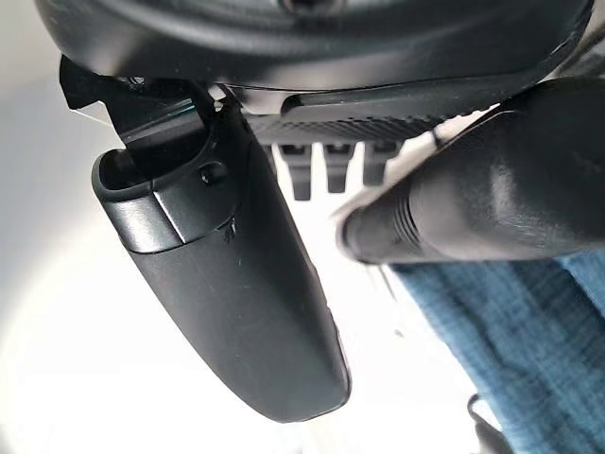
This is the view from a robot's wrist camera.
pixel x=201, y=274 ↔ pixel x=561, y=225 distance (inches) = 3.3
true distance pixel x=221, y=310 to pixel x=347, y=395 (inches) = 2.3
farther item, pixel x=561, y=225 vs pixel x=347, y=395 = pixel x=347, y=395
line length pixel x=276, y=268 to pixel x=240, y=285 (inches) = 0.4
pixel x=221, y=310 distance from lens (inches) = 2.9
